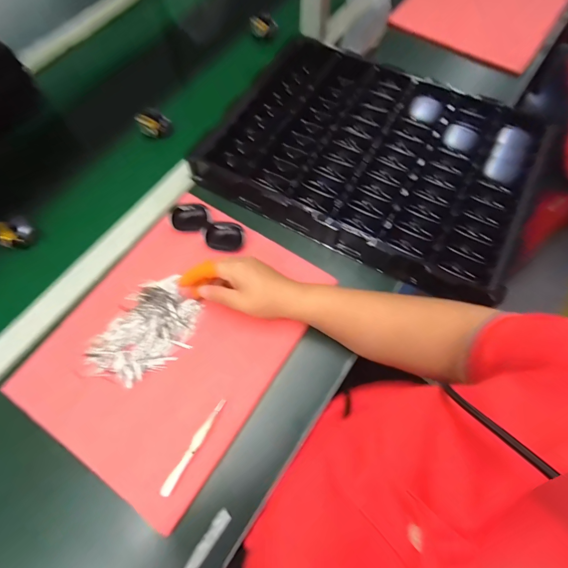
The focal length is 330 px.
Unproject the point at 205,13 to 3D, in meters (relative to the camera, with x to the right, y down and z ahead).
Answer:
(-0.246, -0.844, 1.056)

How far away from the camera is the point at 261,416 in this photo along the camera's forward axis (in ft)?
1.26

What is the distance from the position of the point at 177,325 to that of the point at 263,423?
16.0 cm

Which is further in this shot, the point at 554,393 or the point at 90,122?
the point at 90,122

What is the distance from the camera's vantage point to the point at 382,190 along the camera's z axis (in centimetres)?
47.8

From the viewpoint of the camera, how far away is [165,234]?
458 mm

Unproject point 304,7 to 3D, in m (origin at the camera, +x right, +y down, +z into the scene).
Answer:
(0.035, -0.480, 0.591)

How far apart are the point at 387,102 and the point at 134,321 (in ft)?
1.67

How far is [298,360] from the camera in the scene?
407 mm

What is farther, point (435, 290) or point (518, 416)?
point (435, 290)

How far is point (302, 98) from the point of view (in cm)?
55.3

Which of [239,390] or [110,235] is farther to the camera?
[110,235]

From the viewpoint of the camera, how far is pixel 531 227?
3.211 ft

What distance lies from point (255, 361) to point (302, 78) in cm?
50.7

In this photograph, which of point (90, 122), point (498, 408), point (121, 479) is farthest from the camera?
point (90, 122)

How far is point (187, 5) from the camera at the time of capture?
103.1 cm

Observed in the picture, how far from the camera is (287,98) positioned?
581 mm

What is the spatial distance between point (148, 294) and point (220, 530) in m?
0.29

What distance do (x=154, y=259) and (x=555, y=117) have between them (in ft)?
2.88

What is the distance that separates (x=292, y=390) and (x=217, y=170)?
0.33 m

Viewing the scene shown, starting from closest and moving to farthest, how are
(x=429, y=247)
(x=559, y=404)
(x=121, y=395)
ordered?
(x=559, y=404) → (x=121, y=395) → (x=429, y=247)

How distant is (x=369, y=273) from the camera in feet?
1.50

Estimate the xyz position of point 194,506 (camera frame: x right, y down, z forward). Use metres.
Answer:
(-0.095, 0.236, 0.335)
